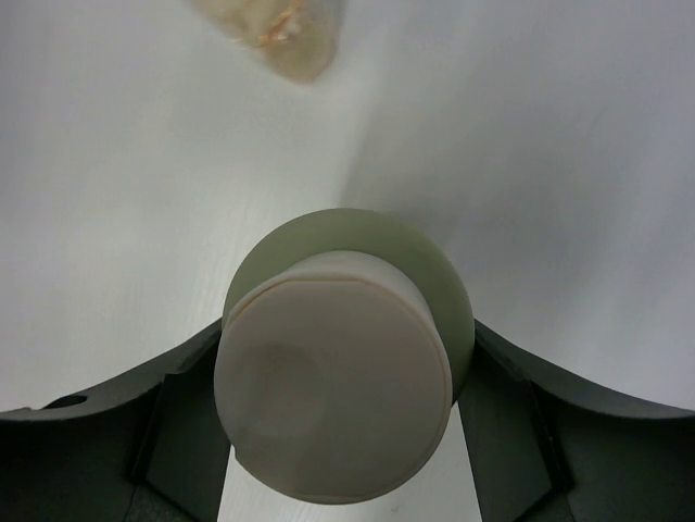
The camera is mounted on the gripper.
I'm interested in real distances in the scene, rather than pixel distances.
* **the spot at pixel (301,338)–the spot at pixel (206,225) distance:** 212 millimeters
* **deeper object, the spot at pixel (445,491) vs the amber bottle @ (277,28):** the spot at pixel (445,491)
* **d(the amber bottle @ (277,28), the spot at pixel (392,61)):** 74 millimeters
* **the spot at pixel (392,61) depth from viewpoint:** 240 millimeters
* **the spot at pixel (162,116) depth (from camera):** 269 millimeters
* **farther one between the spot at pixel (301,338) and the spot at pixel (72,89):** the spot at pixel (72,89)
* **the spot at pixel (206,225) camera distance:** 274 millimeters
